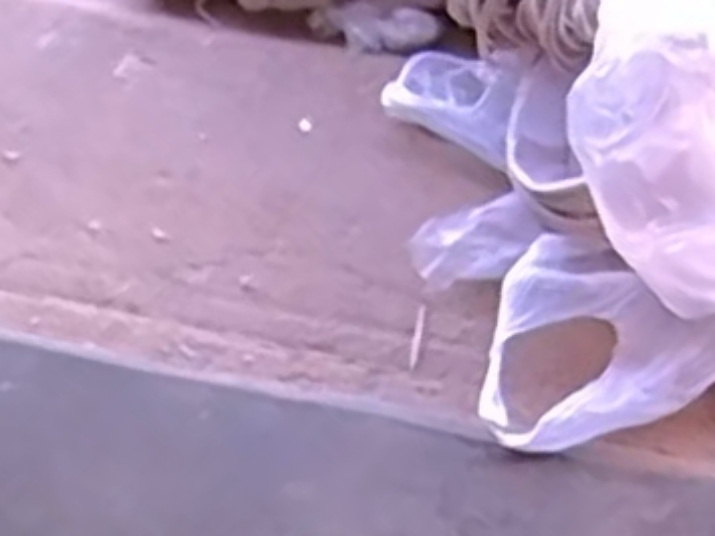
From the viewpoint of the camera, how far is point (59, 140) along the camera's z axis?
4.245 feet

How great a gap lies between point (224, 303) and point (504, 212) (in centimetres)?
26.6

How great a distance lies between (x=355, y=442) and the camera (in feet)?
3.451

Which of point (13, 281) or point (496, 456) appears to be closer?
point (496, 456)

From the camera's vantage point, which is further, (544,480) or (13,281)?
(13,281)

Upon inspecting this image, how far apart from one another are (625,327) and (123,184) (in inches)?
20.00

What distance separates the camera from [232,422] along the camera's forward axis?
1086 mm

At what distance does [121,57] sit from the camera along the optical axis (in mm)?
1329

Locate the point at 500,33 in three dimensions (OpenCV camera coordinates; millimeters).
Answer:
(129, -213, 1107)

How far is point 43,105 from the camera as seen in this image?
1321 mm

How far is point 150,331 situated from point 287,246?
0.460 feet

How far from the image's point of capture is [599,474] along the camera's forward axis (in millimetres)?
996

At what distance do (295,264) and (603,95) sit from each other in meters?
0.389

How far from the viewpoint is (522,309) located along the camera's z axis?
40.83 inches

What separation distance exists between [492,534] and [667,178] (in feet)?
1.039

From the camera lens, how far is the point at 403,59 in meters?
1.269

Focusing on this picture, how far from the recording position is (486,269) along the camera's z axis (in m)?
1.109

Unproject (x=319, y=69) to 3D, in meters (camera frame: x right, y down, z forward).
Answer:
(-0.035, -0.200, 1.268)

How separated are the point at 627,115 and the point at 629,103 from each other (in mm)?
15

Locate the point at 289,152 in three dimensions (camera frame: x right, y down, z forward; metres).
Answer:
(-0.063, -0.114, 1.247)
